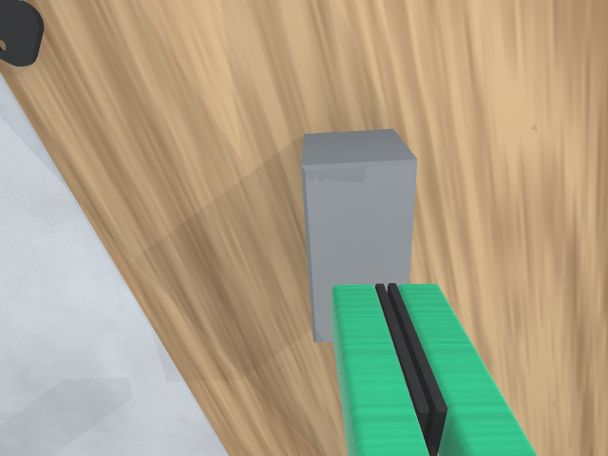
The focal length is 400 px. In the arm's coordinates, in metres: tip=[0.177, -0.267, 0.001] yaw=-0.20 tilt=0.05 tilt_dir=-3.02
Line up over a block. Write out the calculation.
Block: at (355, 214)
Spot straight below the gripper: (371, 254)
Gap right in the picture ~ -0.005 m
Gap up in the picture ~ 0.013 m
Picture right, in the arm's axes = (cos(yaw), sin(yaw)) = (cos(-0.20), sin(-0.20)) = (0.980, -0.199)
Picture up, in the arm's axes = (-sin(yaw), cos(yaw)) = (0.199, 0.980)
Move = gap right * picture right + gap up * picture up = -0.005 * (0.980, -0.199) + 0.013 * (0.199, 0.980) = (-0.002, 0.014) m
Target = tip + move = (0.177, -0.267) + (-0.002, 0.014) = (0.175, -0.253) m
Distance to move = sqrt((-0.002)**2 + 0.014**2) = 0.014 m
Lined up already (within 0.02 m)? 0.014 < 0.02, so yes
